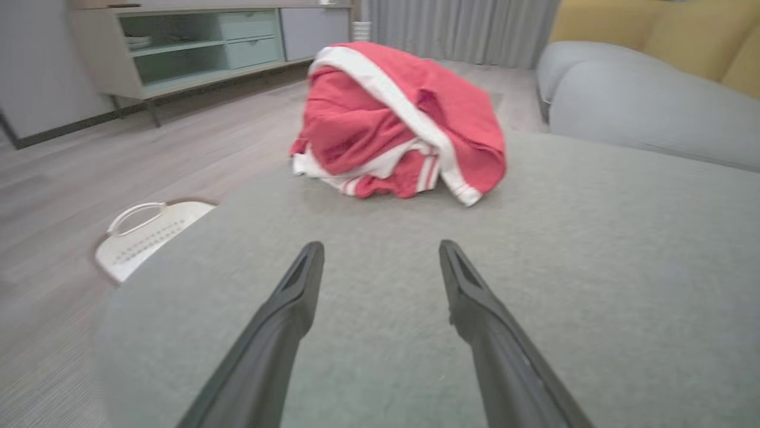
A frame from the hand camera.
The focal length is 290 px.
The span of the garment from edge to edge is 180 millimetres.
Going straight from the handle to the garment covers 668 millimetres.
